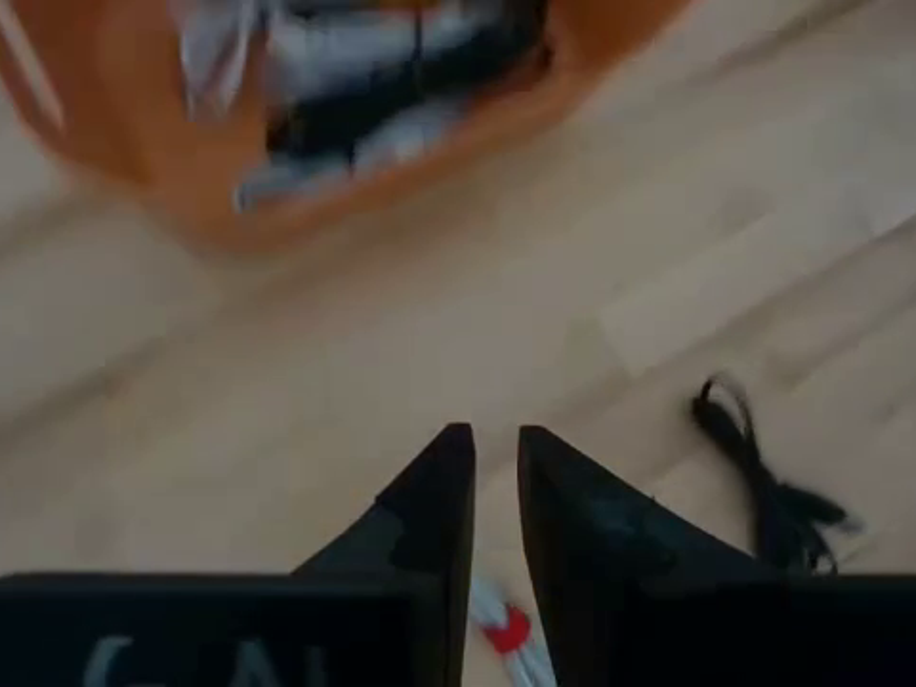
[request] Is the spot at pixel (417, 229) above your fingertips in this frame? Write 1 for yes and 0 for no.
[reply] 1.
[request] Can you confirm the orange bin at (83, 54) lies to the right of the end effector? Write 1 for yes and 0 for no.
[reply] 0
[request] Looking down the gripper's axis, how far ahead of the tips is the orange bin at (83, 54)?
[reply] 22.1 centimetres.
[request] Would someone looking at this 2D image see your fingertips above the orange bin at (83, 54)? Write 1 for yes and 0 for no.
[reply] 0.
